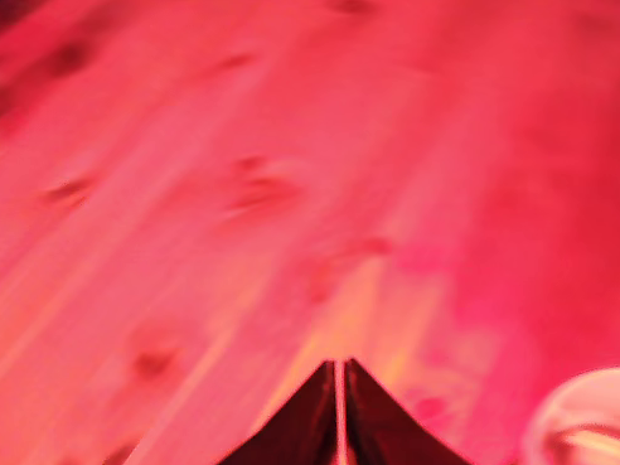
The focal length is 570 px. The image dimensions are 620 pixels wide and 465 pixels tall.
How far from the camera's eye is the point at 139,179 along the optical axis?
392mm

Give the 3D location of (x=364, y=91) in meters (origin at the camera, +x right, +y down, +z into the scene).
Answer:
(0.040, -0.102, 0.416)

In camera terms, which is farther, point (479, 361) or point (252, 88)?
point (252, 88)

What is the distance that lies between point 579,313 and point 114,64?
37.9cm

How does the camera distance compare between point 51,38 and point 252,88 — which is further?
point 51,38

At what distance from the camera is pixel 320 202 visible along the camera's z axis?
367 millimetres

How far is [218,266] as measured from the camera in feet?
1.14

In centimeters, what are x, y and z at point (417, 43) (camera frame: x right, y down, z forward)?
(8.2, -14.3, 43.7)

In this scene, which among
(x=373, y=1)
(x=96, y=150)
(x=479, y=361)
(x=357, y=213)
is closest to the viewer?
(x=479, y=361)

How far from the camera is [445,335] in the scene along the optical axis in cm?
31.0

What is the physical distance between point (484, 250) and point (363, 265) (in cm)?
7.2

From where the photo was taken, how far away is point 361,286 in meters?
0.33

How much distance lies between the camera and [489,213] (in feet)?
1.15

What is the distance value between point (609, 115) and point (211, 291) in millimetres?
285

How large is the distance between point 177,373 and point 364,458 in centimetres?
24.2

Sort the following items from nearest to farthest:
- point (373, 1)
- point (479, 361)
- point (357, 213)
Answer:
point (479, 361), point (357, 213), point (373, 1)

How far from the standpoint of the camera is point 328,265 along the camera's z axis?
0.34 meters

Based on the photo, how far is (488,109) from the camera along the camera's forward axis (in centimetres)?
39.5

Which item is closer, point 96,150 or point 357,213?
point 357,213

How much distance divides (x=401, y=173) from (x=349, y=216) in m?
0.05

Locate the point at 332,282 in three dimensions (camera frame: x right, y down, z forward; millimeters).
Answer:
(13, 30, 335)

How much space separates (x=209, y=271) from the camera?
13.65 inches

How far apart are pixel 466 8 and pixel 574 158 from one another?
0.16 metres
